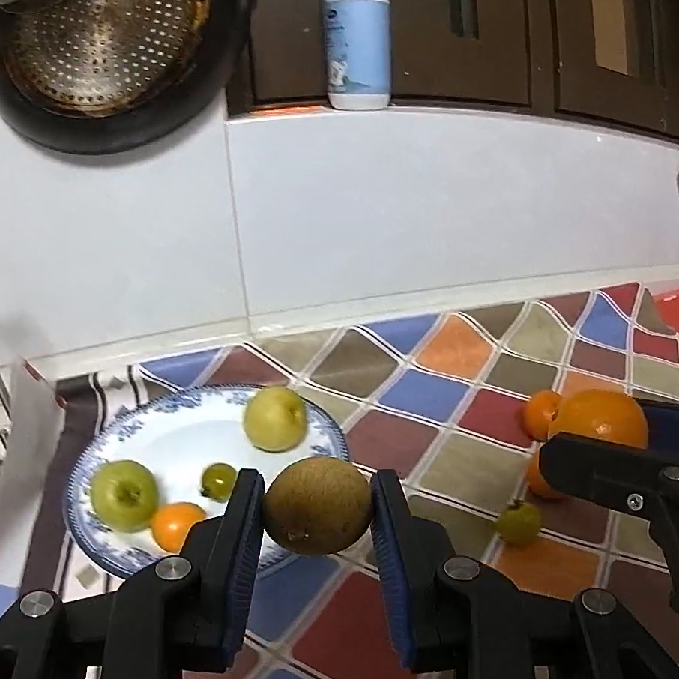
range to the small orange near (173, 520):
26.7 cm
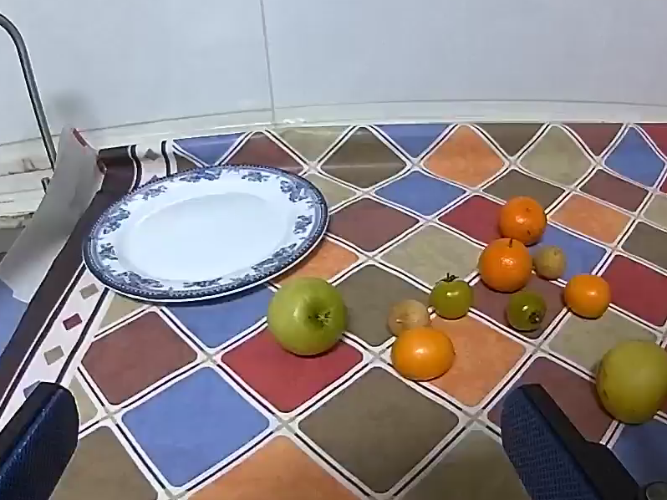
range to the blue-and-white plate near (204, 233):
46.2 cm
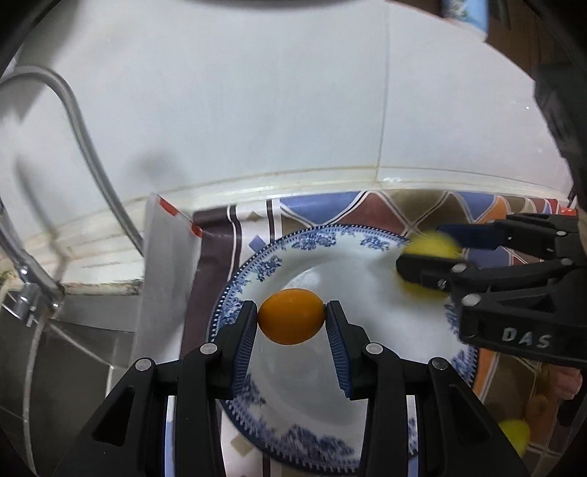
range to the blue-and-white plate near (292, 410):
12.2 cm
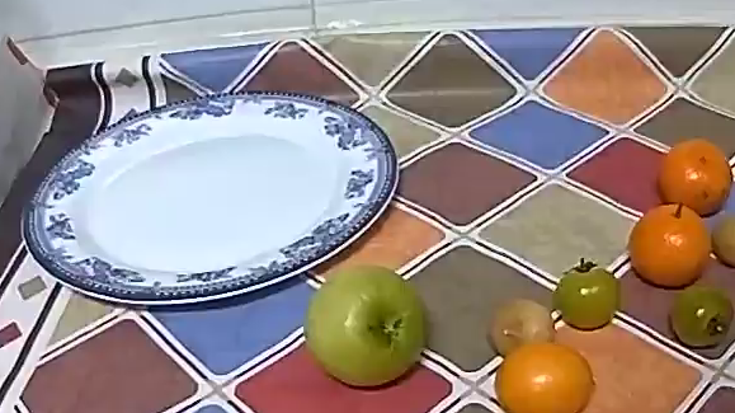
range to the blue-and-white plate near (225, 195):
45.9 cm
